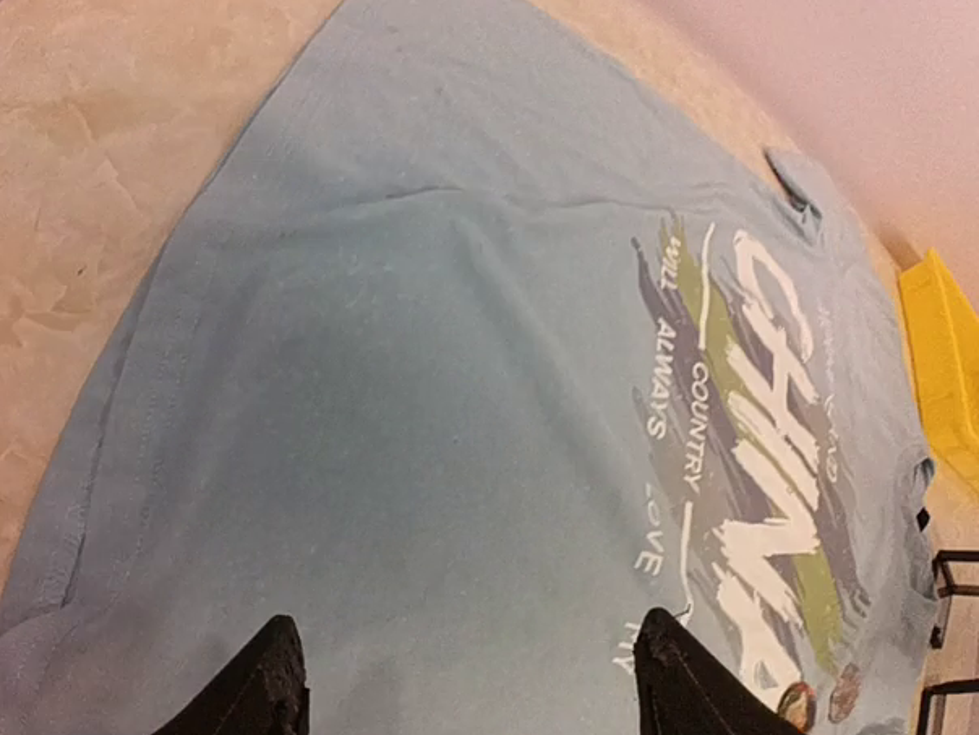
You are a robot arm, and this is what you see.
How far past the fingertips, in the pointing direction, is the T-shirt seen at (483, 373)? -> Still 143 millimetres.
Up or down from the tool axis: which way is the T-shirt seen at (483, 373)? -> Go down.
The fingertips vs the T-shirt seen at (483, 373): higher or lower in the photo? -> In the photo, the fingertips appear lower than the T-shirt seen at (483, 373).
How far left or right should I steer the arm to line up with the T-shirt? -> Should be 8 millimetres to the right.
